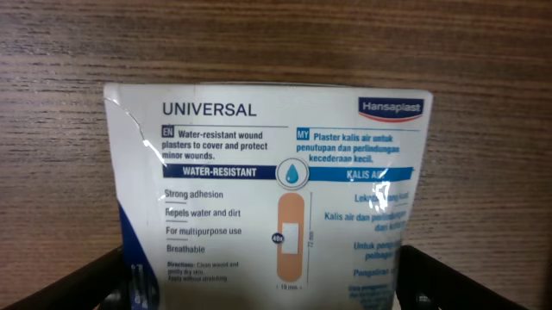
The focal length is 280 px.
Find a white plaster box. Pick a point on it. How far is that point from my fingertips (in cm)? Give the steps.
Where the fingertips would meet: pixel (272, 256), depth ≈ 9.5 cm
White plaster box: pixel (268, 198), depth ≈ 6.9 cm
Ahead = object depth - fingertip depth = 6.9 - 9.5 = -2.6 cm
Right of the fingertips ≈ -0.1 cm
Down from the fingertips ≈ -2.4 cm
Distance = √(ahead² + right² + down²) = √((-2.6)² + (-0.1)² + (-2.4)²) = 3.5 cm
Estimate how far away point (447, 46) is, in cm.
10.5
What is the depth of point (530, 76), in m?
0.109
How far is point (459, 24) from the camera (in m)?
0.103
